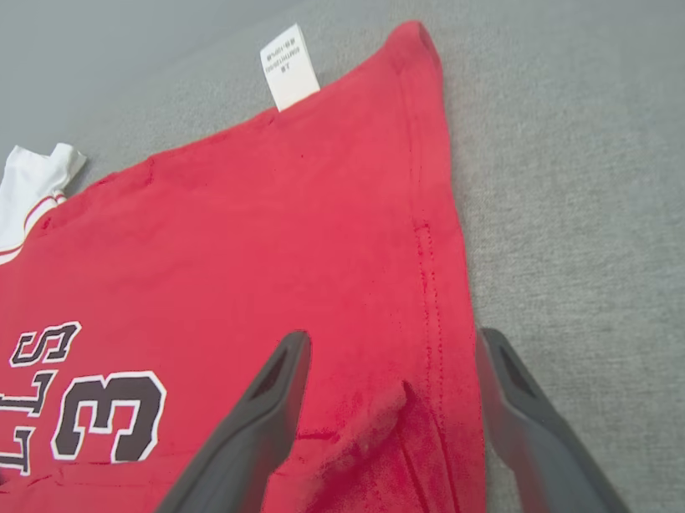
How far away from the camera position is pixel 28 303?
0.28 meters

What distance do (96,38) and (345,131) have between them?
638mm

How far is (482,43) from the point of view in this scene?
18.5 centimetres

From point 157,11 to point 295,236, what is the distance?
579 mm

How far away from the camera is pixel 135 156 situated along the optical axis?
11.87 inches

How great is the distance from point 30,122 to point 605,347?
100.1 cm

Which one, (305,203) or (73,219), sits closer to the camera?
(305,203)

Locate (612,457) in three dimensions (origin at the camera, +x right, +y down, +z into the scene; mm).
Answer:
(71, 53, 99)

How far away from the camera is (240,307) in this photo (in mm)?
185

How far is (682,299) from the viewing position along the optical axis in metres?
0.10

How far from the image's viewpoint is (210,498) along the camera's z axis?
62mm

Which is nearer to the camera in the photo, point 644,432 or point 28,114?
point 644,432

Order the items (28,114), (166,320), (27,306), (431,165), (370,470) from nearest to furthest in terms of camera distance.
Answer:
(370,470) < (431,165) < (166,320) < (27,306) < (28,114)

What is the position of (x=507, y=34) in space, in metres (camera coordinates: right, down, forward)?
(0.073, -0.099, 0.179)

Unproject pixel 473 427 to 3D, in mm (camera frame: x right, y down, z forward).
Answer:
(39, 52, 119)

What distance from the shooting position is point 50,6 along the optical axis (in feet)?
1.99

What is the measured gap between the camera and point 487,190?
5.84 inches

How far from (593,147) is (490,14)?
0.10 m

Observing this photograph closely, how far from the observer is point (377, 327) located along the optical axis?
147mm

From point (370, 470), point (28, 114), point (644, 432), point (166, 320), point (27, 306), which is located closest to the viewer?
point (644, 432)

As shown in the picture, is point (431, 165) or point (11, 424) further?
point (11, 424)

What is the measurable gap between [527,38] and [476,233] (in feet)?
0.32

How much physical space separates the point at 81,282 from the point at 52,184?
0.397ft
